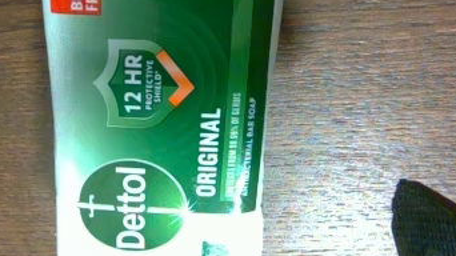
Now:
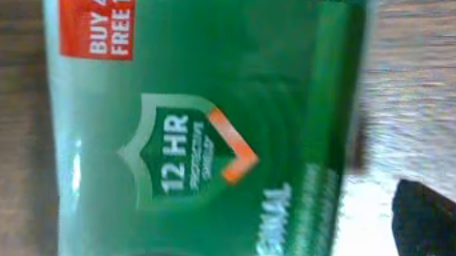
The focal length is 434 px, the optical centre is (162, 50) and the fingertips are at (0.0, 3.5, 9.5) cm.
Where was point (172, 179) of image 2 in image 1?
[132, 103]
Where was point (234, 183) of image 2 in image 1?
[177, 106]
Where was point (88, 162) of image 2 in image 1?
[72, 90]
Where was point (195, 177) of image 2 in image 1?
[149, 101]
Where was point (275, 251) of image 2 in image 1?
[212, 162]
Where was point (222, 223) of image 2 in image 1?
[170, 138]
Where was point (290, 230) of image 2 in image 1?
[222, 145]
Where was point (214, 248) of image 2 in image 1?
[165, 158]
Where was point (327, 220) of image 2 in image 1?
[253, 139]
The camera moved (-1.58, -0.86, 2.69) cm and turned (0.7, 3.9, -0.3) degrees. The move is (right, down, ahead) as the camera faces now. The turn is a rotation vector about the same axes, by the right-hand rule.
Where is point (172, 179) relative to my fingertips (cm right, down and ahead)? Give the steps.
Match in image 1: (132, 103)
Lens distortion: small
Corrected for the turn = (132, 103) rotated by (-0.7, -3.9, 0.3) degrees = (102, 109)
Parallax in x = 102 − 172 = -70 px
Pixels from centre = 102 − 162 = -60 px
Depth = (focal length × move right − pixels from centre × move ahead) ÷ parallax = (434 × (-1.58) − (-60) × 2.69) ÷ (-70) = (-685.72 − (-161.4)) ÷ (-70) = -524.32 ÷ (-70) = 7.5 cm
Right of the camera = (x − centre x) × depth ÷ focal length = (172 − 162) × 7.5 ÷ 434 = 0.2 cm
Down from the camera = (y − centre y) × depth ÷ focal length = (179 − 50) × 7.5 ÷ 434 = 2.2 cm
Offset = (right, down, depth) − fingertips = (0.2, 2.2, 7.5) − (0.0, 3.5, 9.5) = (0.2, -1.3, -2.0) cm
Between the fingers? no
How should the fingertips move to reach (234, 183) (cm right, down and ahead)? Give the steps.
Match in image 1: (177, 106)
Lens distortion: small
Corrected for the turn = (177, 106) rotated by (-0.7, -3.9, 0.3) degrees = (147, 111)
Parallax in x = 147 − 234 = -87 px
Pixels from centre = 147 − 162 = -15 px
Depth = (focal length × move right − pixels from centre × move ahead) ÷ parallax = (434 × (-1.58) − (-15) × 2.69) ÷ (-87) = (-685.72 − (-40.35)) ÷ (-87) = -645.37 ÷ (-87) = 7.4 cm
Right of the camera = (x − centre x) × depth ÷ focal length = (234 − 162) × 7.4 ÷ 434 = 1.2 cm
Down from the camera = (y − centre y) × depth ÷ focal length = (183 − 50) × 7.4 ÷ 434 = 2.3 cm
Offset = (right, down, depth) − fingertips = (1.2, 2.3, 7.4) − (0.0, 3.5, 9.5) = (1.2, -1.2, -2.1) cm
Between the fingers? no
